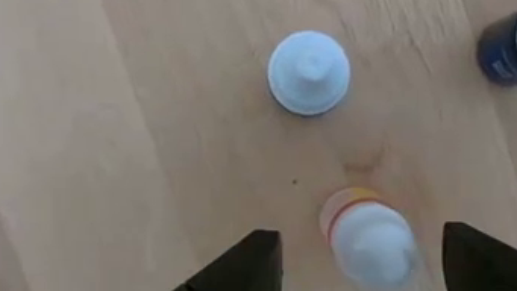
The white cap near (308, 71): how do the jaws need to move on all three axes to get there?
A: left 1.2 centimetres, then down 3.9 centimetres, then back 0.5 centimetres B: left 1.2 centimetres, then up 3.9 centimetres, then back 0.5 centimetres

B: left 1.2 centimetres, then up 3.9 centimetres, then back 0.5 centimetres

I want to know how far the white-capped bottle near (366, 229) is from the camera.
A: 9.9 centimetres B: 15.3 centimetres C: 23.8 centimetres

A: 9.9 centimetres

